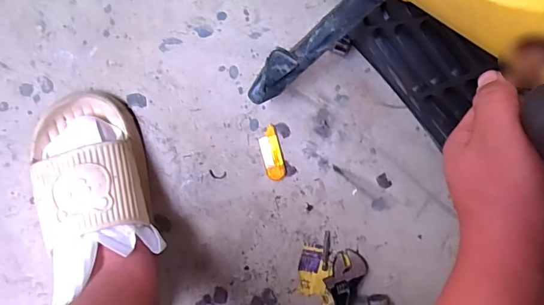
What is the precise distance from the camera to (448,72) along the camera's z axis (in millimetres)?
404

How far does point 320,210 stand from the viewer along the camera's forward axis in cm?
55.6

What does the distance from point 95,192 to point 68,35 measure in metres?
0.188

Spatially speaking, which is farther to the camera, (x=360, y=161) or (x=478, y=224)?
(x=360, y=161)

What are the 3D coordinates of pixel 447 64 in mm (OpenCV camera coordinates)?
(161, -81, 400)

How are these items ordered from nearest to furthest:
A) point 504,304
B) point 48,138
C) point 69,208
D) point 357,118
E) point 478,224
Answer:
point 504,304
point 478,224
point 69,208
point 48,138
point 357,118

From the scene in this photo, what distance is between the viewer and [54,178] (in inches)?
17.84

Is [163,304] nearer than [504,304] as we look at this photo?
No

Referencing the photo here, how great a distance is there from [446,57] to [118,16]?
35.8 cm

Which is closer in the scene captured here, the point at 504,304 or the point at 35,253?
the point at 504,304

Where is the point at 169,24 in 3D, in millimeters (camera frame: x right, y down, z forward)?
(-120, -151, 512)

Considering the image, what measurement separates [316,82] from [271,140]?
92mm

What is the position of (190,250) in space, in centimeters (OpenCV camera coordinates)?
(-10.1, 12.1, 53.8)

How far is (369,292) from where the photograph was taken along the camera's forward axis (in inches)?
22.58

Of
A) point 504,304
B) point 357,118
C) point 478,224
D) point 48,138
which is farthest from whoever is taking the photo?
point 357,118

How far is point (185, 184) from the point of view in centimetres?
52.8

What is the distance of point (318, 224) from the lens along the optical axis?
0.558 meters

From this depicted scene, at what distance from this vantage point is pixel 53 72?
19.61 inches

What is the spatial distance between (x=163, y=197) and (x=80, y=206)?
0.106 m

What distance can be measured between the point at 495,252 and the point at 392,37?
0.833 feet

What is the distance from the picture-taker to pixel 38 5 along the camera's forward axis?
1.598 feet

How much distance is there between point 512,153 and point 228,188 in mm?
354

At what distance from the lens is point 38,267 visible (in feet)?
1.718
